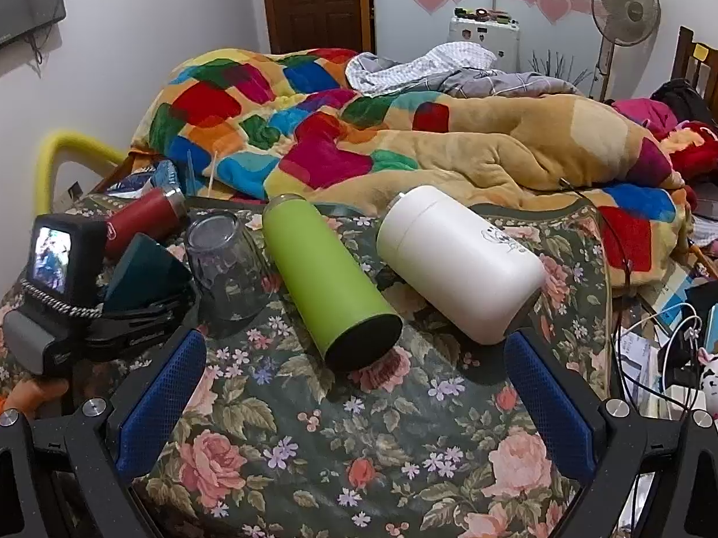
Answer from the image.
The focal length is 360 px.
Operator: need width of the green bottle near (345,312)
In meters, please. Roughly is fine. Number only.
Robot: 0.06
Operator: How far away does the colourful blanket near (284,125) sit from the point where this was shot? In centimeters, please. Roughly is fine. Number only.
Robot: 83
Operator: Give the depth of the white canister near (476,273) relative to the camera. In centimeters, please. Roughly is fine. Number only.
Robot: 24
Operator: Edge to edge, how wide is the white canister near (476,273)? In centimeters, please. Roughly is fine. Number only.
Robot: 8
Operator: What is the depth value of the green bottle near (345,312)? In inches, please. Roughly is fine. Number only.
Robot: 9
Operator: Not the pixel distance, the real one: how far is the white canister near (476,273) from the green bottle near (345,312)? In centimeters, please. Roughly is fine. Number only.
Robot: 10
